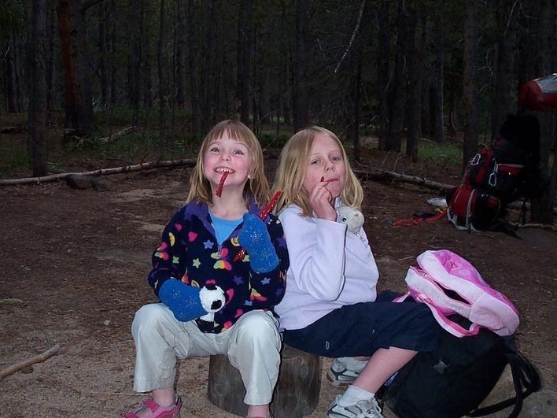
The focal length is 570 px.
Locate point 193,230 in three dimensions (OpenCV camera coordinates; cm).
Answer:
(-38, 9, 249)

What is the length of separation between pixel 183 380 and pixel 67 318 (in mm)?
1180

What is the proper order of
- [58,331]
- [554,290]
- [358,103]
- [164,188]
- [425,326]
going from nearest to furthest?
[425,326] < [58,331] < [554,290] < [164,188] < [358,103]

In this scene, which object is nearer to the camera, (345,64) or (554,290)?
(554,290)

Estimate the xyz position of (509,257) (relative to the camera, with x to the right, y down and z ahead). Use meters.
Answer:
(2.45, 0.52, 5.99)

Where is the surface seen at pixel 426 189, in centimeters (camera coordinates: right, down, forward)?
(260, -35, 998)

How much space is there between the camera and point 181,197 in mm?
8418

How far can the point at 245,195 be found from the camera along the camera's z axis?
2.68 metres

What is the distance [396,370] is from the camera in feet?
8.23

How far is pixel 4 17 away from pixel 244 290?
46.7 feet

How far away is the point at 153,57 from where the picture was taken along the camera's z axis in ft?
114

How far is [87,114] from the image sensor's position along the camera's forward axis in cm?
1397

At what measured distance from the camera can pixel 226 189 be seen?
2567 mm

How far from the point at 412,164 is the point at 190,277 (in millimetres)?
11205

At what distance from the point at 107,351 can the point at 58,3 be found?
39.8 feet

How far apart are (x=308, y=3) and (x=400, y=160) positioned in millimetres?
4692

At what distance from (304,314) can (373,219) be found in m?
5.05

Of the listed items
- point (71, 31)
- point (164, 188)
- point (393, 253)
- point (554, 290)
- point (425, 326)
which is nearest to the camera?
point (425, 326)

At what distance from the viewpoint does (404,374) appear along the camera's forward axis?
2.57 m

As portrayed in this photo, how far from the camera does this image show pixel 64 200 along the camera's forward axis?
24.7ft

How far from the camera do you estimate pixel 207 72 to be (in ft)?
53.0

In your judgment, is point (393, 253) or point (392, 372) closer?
point (392, 372)
